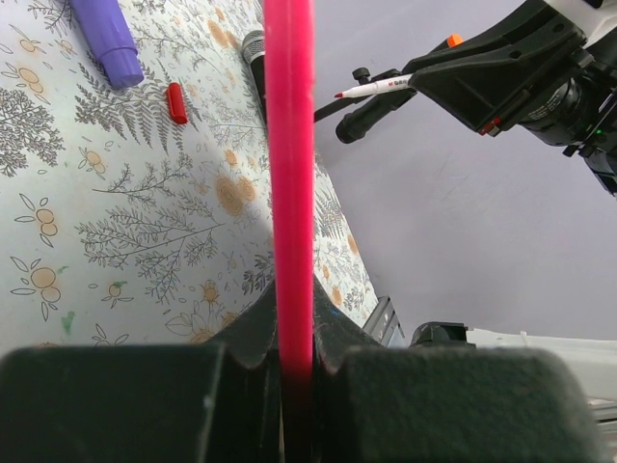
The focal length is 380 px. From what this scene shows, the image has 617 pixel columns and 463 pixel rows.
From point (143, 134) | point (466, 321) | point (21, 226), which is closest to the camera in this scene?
point (21, 226)

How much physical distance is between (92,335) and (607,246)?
0.75 metres

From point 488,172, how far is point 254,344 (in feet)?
2.31

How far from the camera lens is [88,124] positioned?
262 mm

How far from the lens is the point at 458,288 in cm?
72.2

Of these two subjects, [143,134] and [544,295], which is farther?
[544,295]

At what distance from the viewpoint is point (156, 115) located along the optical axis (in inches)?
13.12

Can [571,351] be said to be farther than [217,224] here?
Yes

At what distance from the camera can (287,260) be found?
63 millimetres

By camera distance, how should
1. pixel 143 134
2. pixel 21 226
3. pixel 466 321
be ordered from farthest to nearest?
pixel 466 321
pixel 143 134
pixel 21 226

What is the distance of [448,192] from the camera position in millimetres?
704

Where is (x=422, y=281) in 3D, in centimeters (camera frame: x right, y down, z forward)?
(24.0, 9.1, 74.4)

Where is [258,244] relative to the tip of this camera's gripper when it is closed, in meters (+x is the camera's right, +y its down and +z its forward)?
(-0.044, -0.008, 0.262)

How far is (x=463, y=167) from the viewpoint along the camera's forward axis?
68.9cm

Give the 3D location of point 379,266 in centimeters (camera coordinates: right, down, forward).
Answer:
(15.9, 6.4, 77.0)

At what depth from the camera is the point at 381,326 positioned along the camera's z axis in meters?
0.68

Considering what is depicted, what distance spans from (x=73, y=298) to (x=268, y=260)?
226 millimetres

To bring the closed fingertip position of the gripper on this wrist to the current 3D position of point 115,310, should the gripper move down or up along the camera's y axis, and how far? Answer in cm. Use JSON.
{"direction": "down", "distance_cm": 2.8}

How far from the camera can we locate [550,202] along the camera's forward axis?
644 millimetres

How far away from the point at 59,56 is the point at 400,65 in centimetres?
60.4

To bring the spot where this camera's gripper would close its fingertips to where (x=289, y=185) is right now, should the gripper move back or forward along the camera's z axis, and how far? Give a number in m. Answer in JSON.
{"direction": "back", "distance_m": 0.093}

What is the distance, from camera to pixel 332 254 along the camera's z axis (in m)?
0.60

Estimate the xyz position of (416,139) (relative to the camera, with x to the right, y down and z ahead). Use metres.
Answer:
(0.219, -0.181, 0.713)

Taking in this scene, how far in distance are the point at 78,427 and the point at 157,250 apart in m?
0.26

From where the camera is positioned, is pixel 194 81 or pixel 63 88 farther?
pixel 194 81

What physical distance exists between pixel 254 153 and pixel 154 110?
0.16m

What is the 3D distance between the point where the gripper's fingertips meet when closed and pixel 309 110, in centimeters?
10.3
